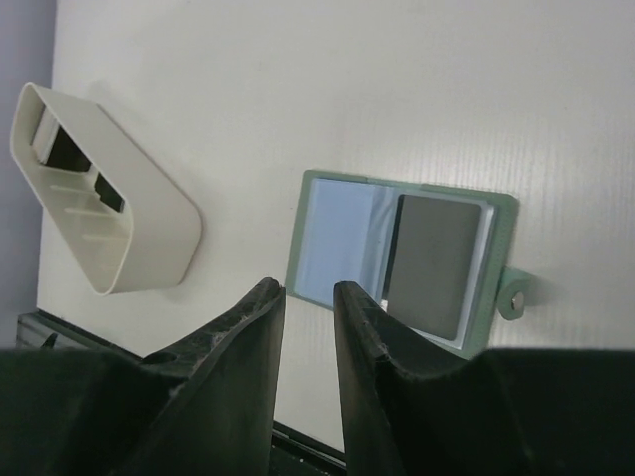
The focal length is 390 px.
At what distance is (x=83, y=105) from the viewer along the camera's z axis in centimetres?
50.9

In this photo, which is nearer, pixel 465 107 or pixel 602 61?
pixel 602 61

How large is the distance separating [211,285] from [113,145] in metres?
0.201

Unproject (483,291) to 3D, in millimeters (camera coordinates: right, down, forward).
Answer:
(100, 32, 237)

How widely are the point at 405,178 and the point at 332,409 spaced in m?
0.182

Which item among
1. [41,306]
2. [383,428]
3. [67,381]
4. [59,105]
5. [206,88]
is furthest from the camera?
[41,306]

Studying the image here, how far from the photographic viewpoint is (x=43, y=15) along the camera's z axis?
67.1cm

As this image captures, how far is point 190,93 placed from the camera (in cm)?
42.0

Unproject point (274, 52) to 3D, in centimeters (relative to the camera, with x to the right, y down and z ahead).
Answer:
(-3.9, -16.6, 34.9)

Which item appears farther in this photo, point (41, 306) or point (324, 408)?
point (41, 306)

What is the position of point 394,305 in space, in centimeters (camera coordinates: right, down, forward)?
(5.2, 4.6, 26.7)

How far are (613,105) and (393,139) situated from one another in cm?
12.6

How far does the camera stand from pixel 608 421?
0.096 ft

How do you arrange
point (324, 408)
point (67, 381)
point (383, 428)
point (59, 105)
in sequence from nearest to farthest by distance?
1. point (67, 381)
2. point (383, 428)
3. point (324, 408)
4. point (59, 105)

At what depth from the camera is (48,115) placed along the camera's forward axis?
1.658 ft

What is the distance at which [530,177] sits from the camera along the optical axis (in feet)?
0.748

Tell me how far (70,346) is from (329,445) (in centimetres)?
43.6

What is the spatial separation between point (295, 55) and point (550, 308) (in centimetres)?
27.3

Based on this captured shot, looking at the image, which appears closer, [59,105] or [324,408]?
[324,408]

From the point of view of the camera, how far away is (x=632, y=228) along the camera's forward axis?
7.90 inches

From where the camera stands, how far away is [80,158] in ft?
1.723

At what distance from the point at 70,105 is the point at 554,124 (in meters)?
0.522

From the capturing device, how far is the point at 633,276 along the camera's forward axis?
0.200 metres
